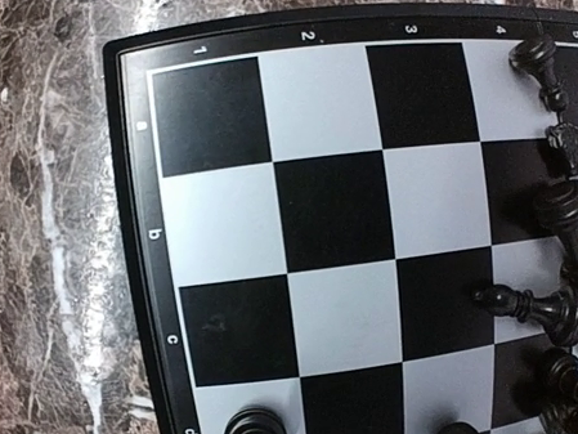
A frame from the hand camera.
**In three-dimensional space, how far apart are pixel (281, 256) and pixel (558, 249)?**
91 mm

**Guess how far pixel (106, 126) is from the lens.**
137 mm

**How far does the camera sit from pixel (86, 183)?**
137 mm

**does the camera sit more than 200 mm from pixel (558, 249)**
no

